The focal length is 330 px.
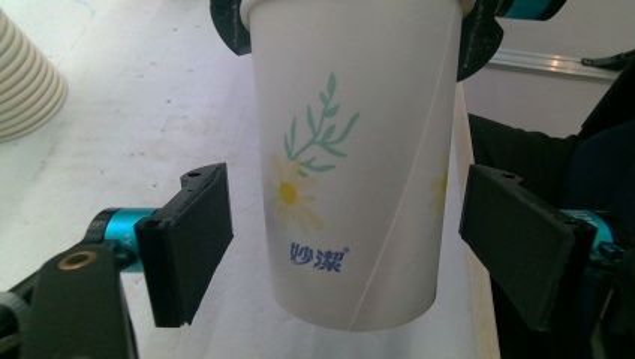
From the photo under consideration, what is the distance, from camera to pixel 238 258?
174mm

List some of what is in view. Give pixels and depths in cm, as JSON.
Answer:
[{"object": "white flower-printed paper cup", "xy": [352, 163], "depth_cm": 6.6}]

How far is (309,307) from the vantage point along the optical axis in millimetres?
90

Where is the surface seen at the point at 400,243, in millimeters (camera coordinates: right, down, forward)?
(21, 16, 83)

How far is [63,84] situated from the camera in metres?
0.237

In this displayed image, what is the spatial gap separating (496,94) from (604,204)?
0.848 metres

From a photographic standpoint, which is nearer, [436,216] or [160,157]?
[436,216]

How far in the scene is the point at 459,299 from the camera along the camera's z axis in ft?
0.529

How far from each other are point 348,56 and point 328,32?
0.011 meters

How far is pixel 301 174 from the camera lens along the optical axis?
0.080m

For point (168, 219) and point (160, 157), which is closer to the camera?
point (168, 219)

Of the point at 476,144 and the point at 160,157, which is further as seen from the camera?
the point at 476,144

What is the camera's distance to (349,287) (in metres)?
0.085

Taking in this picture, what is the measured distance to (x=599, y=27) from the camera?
3.688ft

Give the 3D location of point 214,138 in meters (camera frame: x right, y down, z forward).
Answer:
(-0.068, -0.027, 0.214)

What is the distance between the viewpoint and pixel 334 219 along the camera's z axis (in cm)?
8.1

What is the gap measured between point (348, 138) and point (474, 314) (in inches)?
5.50

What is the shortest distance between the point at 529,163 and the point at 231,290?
0.301 metres
